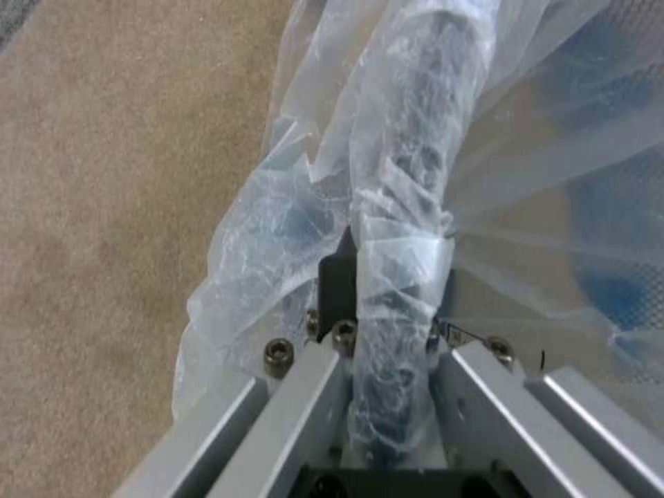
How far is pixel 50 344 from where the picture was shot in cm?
36.1

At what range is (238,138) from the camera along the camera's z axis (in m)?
0.430

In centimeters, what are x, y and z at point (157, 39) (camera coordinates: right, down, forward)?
(-24.0, -21.7, 45.6)

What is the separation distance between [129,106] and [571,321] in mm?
502

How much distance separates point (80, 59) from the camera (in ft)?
1.437

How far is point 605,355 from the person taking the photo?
0.205 metres

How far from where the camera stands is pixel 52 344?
14.21 inches

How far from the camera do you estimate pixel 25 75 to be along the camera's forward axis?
1.403ft

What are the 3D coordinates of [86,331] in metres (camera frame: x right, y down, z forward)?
(-0.272, 0.069, 0.366)

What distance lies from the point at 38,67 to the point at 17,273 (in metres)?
0.209

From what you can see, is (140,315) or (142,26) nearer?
(140,315)

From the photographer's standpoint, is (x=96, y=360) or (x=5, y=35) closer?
(x=96, y=360)

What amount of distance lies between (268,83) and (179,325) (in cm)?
25.9

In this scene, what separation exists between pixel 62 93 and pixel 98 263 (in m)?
0.185

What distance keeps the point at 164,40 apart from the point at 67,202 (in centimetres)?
20.4

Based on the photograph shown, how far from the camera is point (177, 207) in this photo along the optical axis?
0.404 metres

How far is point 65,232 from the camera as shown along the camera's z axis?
1.271 ft

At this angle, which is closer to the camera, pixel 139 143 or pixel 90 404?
pixel 90 404

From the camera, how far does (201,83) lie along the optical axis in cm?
44.4

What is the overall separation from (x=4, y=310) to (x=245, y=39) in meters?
0.378

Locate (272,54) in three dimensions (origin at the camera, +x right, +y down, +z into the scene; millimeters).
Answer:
(-82, -202, 460)
